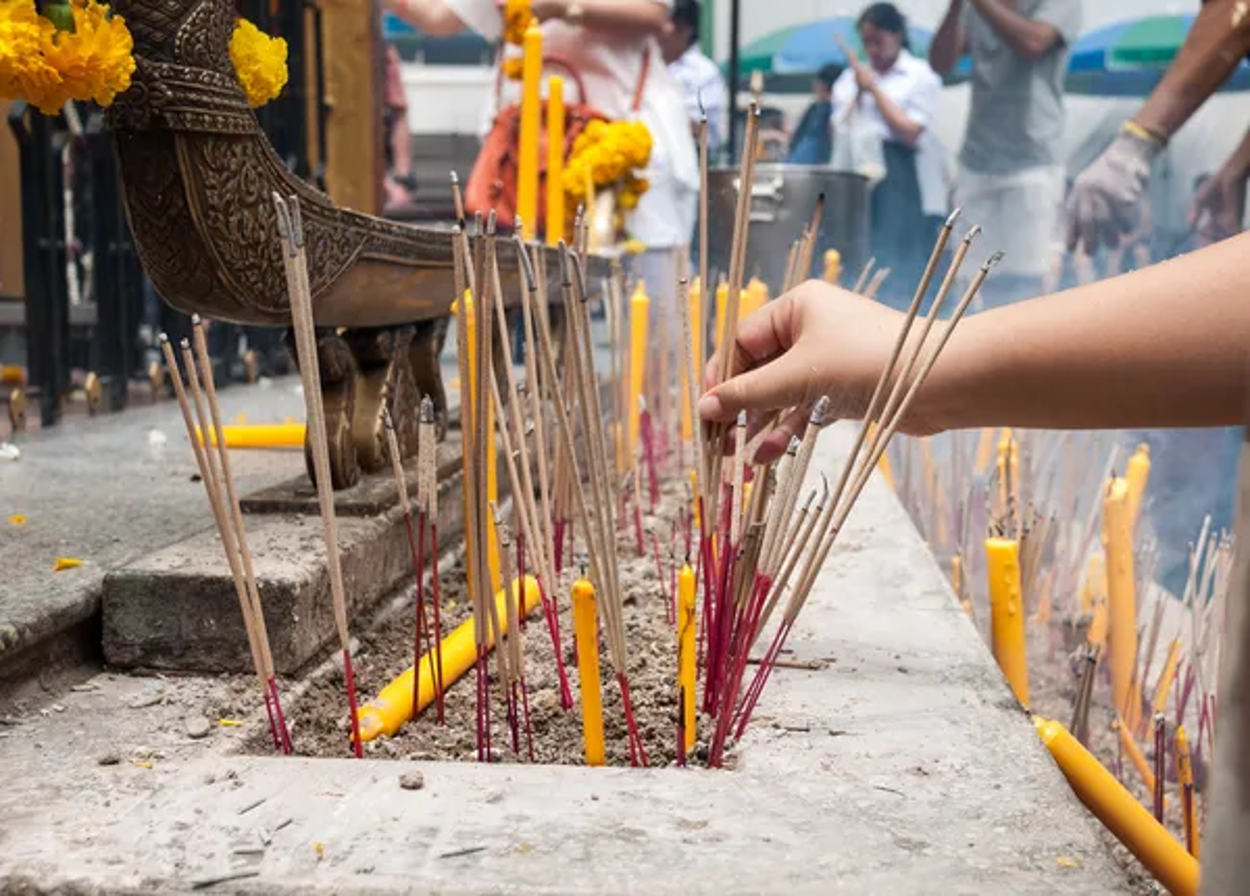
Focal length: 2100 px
estimated 3D distance, the yellow candle at x=488, y=449 to the incense stick at x=315, y=424: 18.6 centimetres
the incense stick at x=315, y=424 distance from viewpoint: 104.2 centimetres
the stone step at x=286, y=569 / the bundle of incense sticks at x=771, y=505 distance: 30.3 centimetres
the brown incense stick at x=228, y=542–point x=1234, y=357 distance: 49.6 centimetres
point x=1234, y=357 camera range: 94.1 centimetres
the bundle of incense sticks at x=771, y=505 distance from viewpoint: 109.4 centimetres
